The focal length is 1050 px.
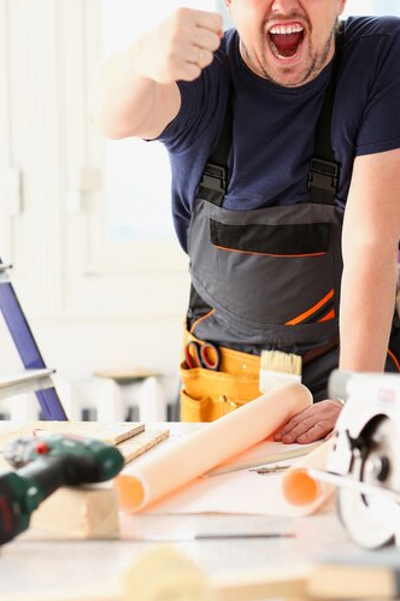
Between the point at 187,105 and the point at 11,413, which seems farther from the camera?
the point at 11,413

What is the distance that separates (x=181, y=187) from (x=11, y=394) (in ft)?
2.26

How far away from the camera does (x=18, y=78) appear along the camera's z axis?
10.9ft

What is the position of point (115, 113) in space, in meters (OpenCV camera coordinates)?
(-0.13, -0.30, 1.65)

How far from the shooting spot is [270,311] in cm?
206

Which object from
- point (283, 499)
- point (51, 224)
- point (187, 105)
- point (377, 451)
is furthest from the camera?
point (51, 224)

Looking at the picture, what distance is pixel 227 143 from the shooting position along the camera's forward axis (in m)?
1.97

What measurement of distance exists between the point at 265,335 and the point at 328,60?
545mm

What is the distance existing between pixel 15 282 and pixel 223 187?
4.85ft

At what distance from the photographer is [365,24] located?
2003mm

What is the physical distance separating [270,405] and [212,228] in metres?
0.57

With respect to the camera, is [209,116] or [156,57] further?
[209,116]

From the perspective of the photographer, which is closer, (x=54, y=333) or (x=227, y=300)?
(x=227, y=300)

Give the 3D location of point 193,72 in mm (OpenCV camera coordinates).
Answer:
(-9, -311, 1422)

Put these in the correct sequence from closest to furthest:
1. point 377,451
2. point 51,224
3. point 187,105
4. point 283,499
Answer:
point 377,451, point 283,499, point 187,105, point 51,224

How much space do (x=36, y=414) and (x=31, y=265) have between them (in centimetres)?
49

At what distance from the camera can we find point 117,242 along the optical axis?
11.3ft

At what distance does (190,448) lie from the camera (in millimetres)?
1358

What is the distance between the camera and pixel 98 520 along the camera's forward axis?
1133mm

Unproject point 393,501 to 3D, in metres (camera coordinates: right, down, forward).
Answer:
(0.19, 0.20, 1.04)

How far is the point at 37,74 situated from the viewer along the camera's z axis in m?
3.29

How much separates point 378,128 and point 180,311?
163 centimetres

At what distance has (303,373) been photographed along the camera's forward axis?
6.84 feet
